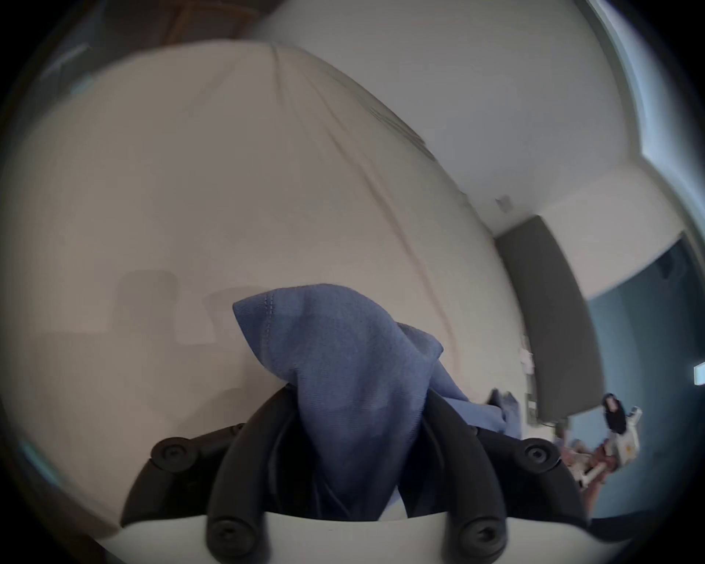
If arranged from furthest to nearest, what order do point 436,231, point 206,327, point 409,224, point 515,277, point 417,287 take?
point 515,277
point 436,231
point 409,224
point 417,287
point 206,327

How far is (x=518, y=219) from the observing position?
53.34 inches

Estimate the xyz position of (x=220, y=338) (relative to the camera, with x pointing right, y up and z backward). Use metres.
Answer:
(-0.090, -0.038, -0.121)

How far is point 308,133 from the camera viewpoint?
294mm

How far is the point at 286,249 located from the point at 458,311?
36.8 cm

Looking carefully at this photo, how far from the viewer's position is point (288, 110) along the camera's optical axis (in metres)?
0.286

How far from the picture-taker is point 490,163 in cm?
106.1

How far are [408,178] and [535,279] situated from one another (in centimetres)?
132.5

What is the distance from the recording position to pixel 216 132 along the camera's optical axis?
0.171 metres

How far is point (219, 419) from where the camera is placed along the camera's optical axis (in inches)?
3.83

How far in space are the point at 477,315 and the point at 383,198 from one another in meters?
0.388

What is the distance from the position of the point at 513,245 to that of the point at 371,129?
1519mm

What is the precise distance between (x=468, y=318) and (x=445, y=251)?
0.175 meters

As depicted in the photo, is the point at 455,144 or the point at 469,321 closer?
the point at 469,321

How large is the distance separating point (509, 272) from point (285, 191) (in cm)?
171.4

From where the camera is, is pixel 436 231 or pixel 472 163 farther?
pixel 472 163

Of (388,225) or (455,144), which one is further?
(455,144)

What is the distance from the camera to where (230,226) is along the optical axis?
0.155m

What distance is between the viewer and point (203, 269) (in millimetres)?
129

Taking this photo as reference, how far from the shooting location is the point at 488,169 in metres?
1.096

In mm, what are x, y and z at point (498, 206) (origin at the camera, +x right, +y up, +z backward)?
(1143, 600, -1318)

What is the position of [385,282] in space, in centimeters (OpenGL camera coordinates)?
(4.2, 0.0, -26.9)

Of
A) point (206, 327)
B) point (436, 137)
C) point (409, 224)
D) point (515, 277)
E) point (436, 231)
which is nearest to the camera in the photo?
point (206, 327)
